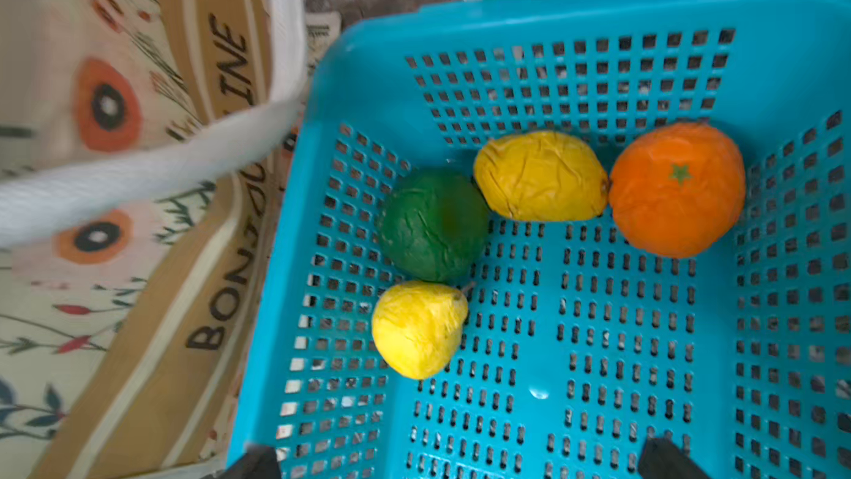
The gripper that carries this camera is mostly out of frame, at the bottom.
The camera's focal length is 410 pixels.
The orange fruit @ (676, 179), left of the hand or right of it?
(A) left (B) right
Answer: (B)
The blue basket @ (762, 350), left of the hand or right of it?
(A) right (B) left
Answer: (A)
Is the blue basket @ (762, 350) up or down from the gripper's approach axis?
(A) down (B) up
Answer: (A)
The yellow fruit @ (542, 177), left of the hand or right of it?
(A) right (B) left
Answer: (A)
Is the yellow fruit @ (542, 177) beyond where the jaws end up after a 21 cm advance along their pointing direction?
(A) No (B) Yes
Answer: (A)
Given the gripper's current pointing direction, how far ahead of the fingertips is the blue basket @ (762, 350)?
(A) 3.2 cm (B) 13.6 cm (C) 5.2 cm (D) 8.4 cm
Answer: (D)
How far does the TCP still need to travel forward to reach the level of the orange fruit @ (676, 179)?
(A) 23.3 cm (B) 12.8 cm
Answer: (B)
